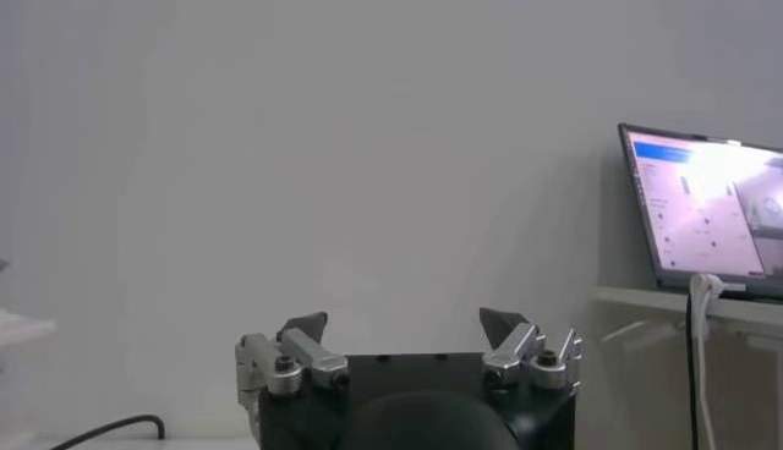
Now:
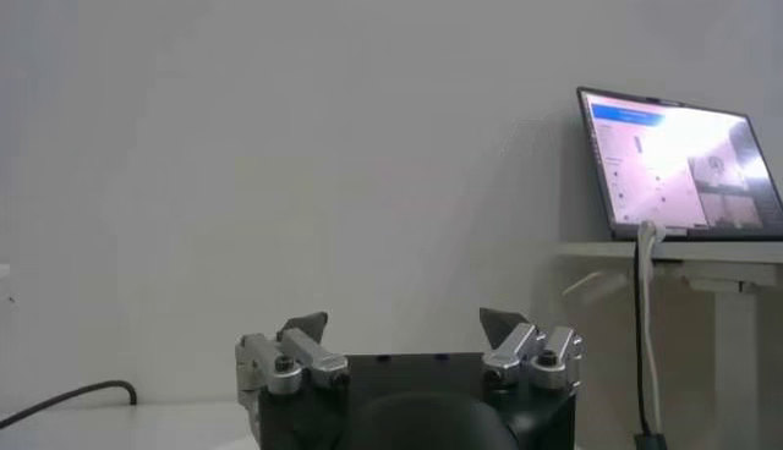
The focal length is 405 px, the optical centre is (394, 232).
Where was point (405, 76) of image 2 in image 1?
[442, 113]
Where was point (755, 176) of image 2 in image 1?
out of view
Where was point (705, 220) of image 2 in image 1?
[761, 268]
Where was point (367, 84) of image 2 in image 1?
[403, 122]
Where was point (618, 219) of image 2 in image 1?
[664, 265]
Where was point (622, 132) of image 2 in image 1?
[667, 172]
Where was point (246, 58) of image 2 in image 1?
[286, 96]
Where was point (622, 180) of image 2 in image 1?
[667, 223]
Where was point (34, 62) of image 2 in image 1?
[91, 103]
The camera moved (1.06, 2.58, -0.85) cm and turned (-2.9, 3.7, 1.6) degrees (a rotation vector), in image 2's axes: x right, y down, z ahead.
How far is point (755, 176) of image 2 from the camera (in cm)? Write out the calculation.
In image 1: out of view, so can't triangulate
Depth ≈ 69.2 cm
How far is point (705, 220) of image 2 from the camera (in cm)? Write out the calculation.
In image 1: (761, 268)
Lens distortion: small
Without the rotation = (761, 268) rotated by (2.9, -3.7, -1.6) degrees = (716, 237)
Parallax in y = 237 - 220 = 17 px
Pixels from centre = 237 - 232 = 5 px
Depth = (focal length · move down - pixels from centre · move ahead) / parallax = (405 · 2.58 - 5 · (-0.85)) / 17 = (1044.9 - (-4.25)) / 17 = 1049.15 / 17 = 61.7 cm
